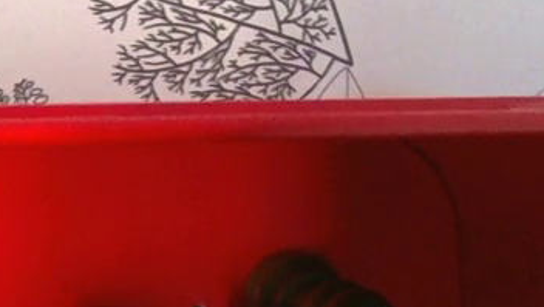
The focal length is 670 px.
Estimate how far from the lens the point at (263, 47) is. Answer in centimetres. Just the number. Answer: 12.0
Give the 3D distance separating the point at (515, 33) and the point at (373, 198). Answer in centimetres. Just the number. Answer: 4.5
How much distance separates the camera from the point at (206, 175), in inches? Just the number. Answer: 4.5
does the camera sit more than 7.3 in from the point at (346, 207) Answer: nope
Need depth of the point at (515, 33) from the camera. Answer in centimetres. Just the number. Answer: 14.1
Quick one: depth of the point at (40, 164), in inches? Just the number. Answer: 4.0
